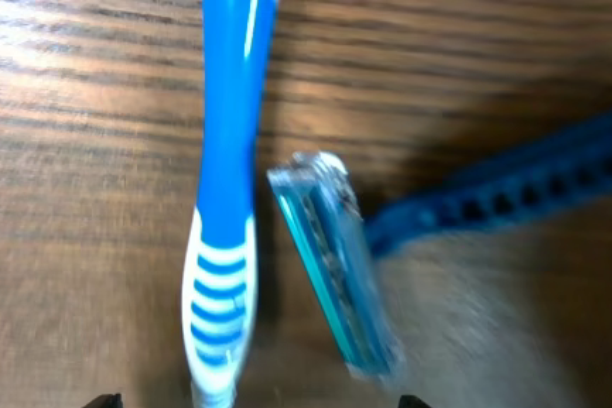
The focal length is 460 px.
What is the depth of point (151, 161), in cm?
8.3
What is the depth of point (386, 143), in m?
0.083
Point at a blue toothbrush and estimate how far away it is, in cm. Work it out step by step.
Position in the image: (219, 270)
Endpoints: (186, 251), (255, 256)
Size in the image = √((255 − 186)² + (256 − 251)²) = 69 px
Real size ≈ 1.3 cm
Distance = focal length × real size ÷ size in the image = 460 × 1.3 ÷ 69 = 8.7 cm
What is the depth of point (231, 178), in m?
0.077
